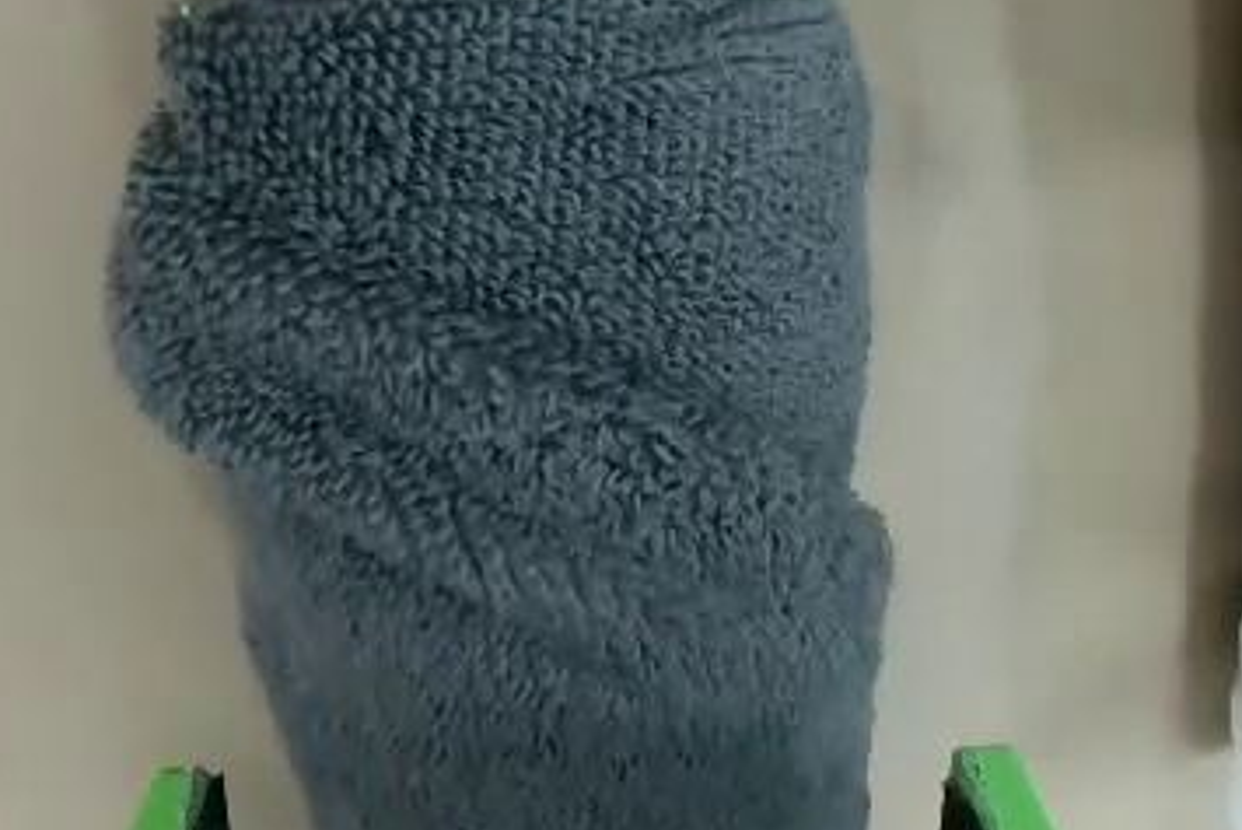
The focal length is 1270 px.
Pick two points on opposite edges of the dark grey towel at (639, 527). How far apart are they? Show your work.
True span ≈ 6.3 cm
Opposite edges: (236, 547), (879, 516)
Span in the image = √((879 - 236)² + (547 - 516)²) = 644 px
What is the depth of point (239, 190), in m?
0.107
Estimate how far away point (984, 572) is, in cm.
22.4
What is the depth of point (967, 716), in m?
0.236
